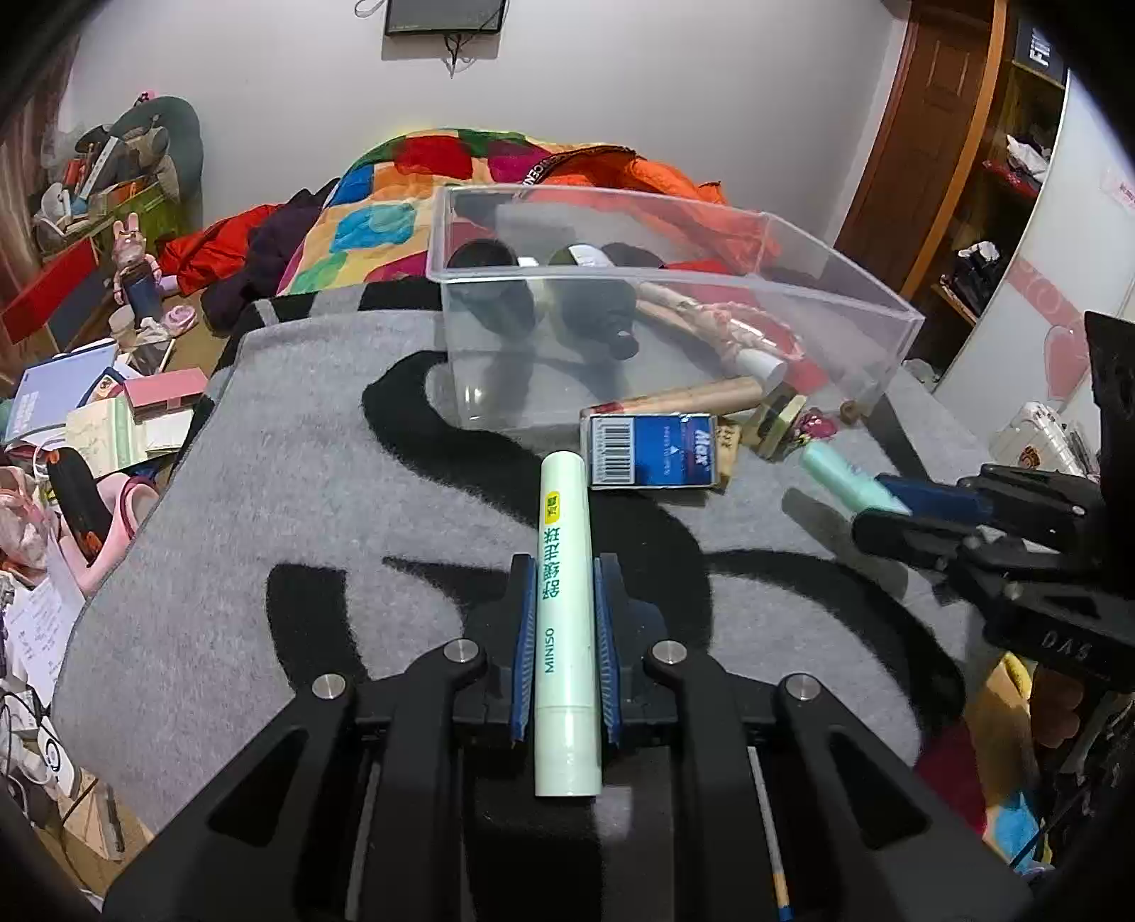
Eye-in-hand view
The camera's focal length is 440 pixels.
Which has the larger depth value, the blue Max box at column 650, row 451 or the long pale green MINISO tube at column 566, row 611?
the blue Max box
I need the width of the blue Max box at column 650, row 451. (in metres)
0.028 m
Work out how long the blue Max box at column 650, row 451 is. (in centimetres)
5.1 cm
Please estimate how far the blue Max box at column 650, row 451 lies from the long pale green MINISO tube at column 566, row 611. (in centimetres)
7.5 cm
